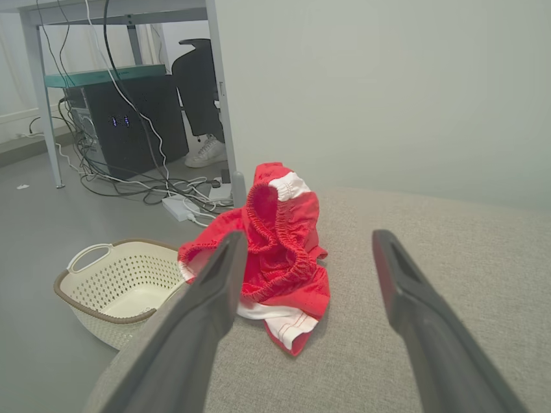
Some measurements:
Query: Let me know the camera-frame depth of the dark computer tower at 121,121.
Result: 168.4 centimeters.
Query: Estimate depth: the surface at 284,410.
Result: 22.9 centimeters.
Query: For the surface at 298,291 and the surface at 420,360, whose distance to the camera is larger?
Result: The surface at 298,291.
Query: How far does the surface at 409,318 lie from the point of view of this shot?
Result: 7.0 centimeters.
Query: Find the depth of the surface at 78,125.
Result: 167.6 centimeters.
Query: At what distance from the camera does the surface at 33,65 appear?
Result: 147.7 centimeters.
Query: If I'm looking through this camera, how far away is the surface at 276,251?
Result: 30.0 centimeters.
